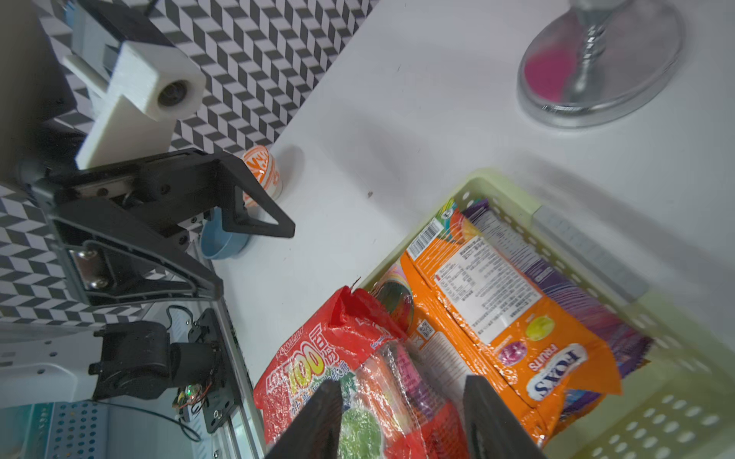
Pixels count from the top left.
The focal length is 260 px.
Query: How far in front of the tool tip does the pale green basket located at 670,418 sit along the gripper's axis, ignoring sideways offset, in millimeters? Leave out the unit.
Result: 37
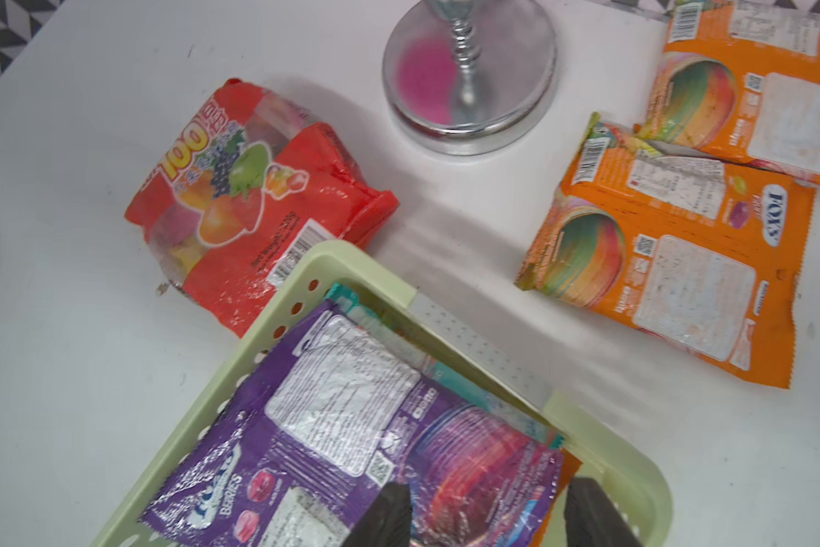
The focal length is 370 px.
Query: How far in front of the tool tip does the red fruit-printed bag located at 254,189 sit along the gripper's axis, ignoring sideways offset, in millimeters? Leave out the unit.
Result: 201
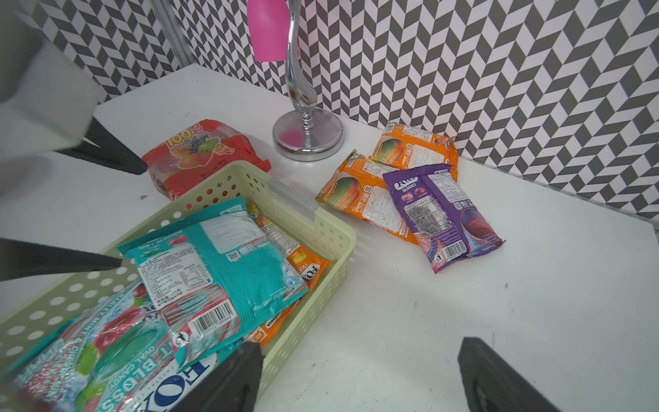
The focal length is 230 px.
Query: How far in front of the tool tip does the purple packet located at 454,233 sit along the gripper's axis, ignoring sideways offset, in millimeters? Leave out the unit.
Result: 223
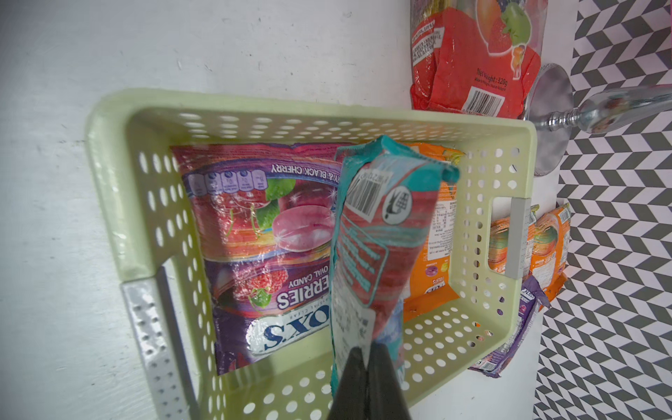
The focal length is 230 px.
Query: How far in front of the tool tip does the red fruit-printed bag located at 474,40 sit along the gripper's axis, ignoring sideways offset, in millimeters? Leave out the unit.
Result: 183
